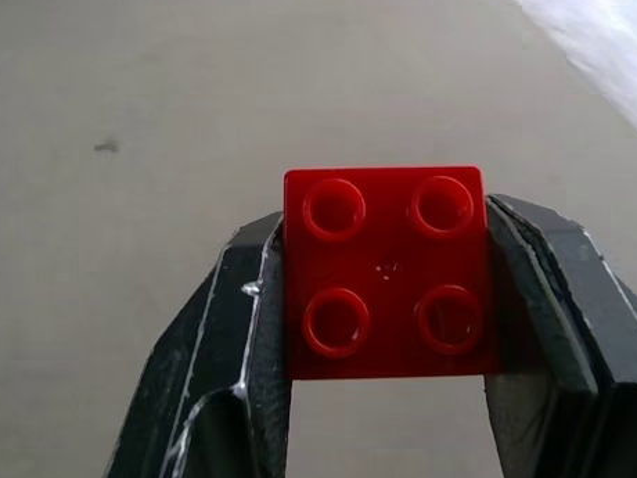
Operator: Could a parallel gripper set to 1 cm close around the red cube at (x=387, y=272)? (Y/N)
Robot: N
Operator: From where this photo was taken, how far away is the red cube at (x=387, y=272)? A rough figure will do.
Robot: Approx. 0.08 m
